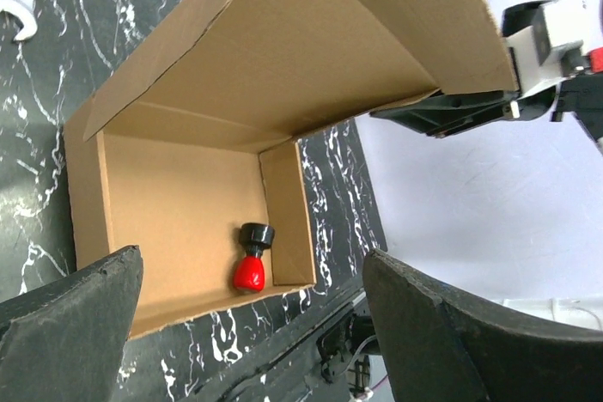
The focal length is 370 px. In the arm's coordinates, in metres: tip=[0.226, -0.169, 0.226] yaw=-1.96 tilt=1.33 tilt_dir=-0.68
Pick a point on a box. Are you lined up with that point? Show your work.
Box: at (250, 70)
Going straight down, the gripper lands at: (41, 288)
Offset right in the image ≈ 0.057 m
Offset up in the image ≈ 0.151 m
Image right, in the arm's axes = (cos(yaw), sin(yaw)) = (cos(-1.96), sin(-1.96)) = (-0.379, -0.925)
Image up, in the arm's axes = (-sin(yaw), cos(yaw)) = (0.925, -0.379)
Move = offset right × image right + offset up × image up = 0.057 × (-0.379, -0.925) + 0.151 × (0.925, -0.379) = (0.118, -0.110) m
Goal = tip + move = (0.226, -0.169) + (0.118, -0.110) = (0.344, -0.279) m
Distance to move = √(0.118² + (-0.110)²) = 0.161 m
Lined up (within 0.02 m)? 0.161 ≥ 0.02, so no
